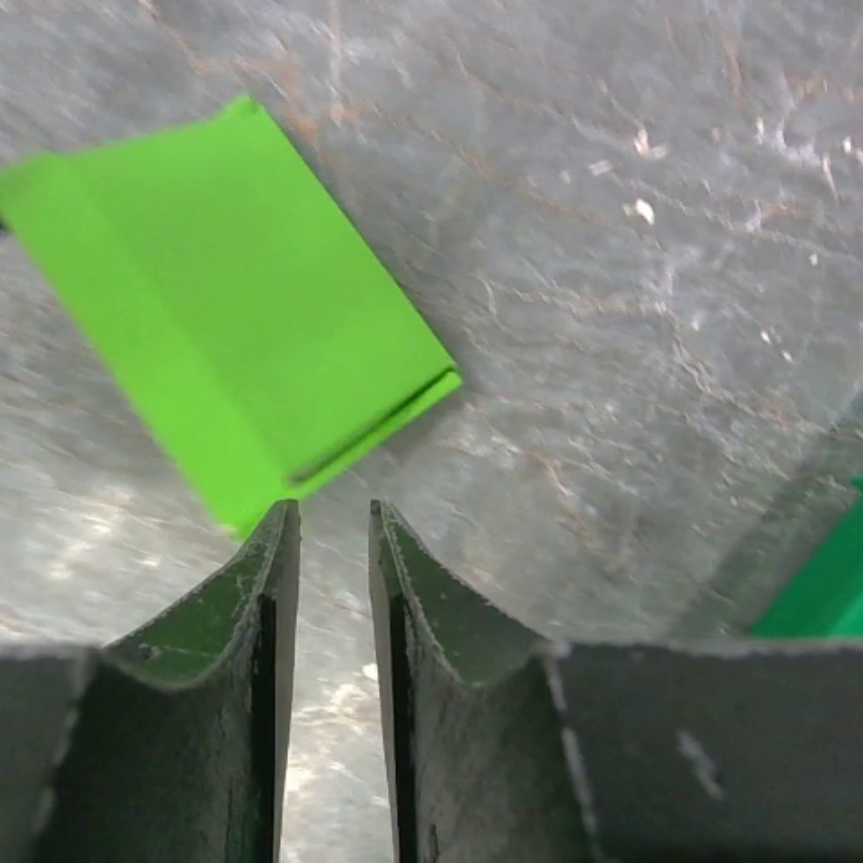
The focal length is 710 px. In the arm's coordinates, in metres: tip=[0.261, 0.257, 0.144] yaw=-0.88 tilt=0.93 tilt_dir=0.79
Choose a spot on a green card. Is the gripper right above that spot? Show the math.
Green card: at (247, 322)
Spot straight below the gripper: (373, 491)
Error right in the image ≈ -0.034 m
Error up in the image ≈ 0.054 m
Image right, in the arm's axes = (cos(yaw), sin(yaw)) = (cos(-0.88), sin(-0.88)) = (0.637, -0.771)
Image up, in the arm's axes = (-sin(yaw), cos(yaw)) = (0.771, 0.637)
Move = error right × image right + error up × image up = -0.034 × (0.637, -0.771) + 0.054 × (0.771, 0.637) = (0.020, 0.061) m
New position = tip + move = (0.261, 0.257) + (0.020, 0.061) = (0.281, 0.318) m
Length of the move = √(0.020² + 0.061²) = 0.064 m
Lined up (within 0.02 m)? 0.064 ≥ 0.02, so no
